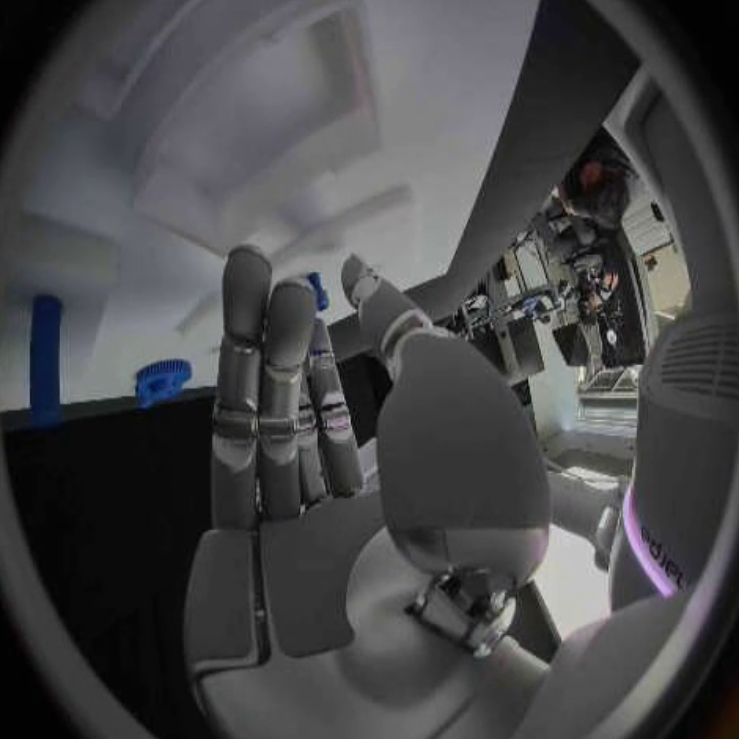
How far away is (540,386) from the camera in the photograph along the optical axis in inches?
110.71

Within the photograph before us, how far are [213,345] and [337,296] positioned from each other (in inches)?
5.05

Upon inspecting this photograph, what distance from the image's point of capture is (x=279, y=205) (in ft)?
0.254

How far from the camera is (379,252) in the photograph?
14.8 cm

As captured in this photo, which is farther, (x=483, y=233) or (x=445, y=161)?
(x=483, y=233)

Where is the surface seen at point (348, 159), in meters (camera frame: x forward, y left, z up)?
(0.071, 0.009, 0.069)

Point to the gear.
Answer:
[159, 381]

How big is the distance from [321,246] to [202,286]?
0.075 meters

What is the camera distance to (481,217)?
0.151 m

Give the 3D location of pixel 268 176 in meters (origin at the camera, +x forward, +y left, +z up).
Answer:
(0.063, 0.039, 0.060)

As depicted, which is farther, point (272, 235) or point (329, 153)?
point (272, 235)

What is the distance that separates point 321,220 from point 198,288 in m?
0.079

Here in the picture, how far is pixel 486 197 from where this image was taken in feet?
0.408

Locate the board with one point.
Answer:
[200, 170]

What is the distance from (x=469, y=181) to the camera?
4.00 inches

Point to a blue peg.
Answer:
(46, 362)

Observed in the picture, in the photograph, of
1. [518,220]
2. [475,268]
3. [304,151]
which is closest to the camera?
[304,151]

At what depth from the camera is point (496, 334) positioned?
1136 millimetres

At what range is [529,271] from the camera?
7.620 feet

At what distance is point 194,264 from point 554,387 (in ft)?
13.152
